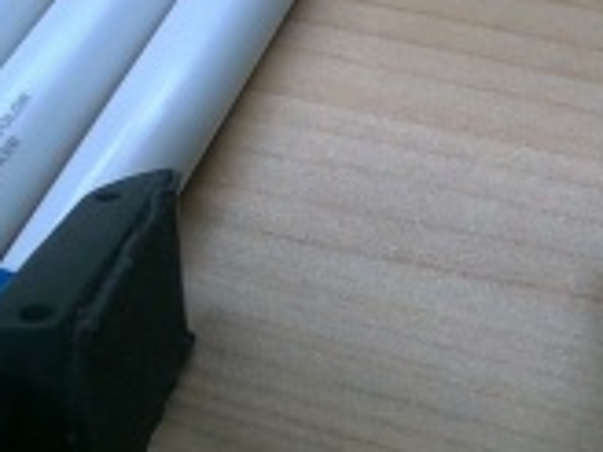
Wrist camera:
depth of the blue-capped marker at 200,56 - 11.1 cm
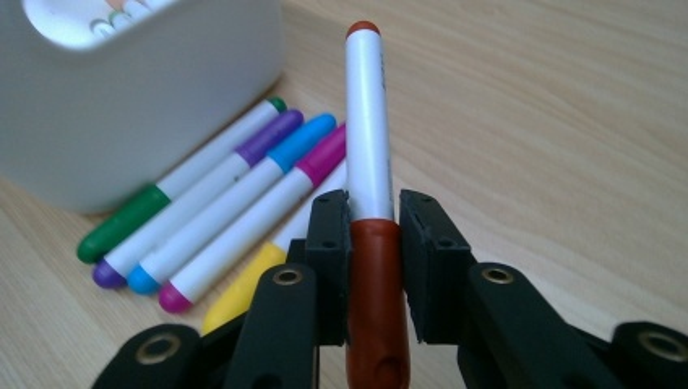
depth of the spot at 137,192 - 18.0 cm
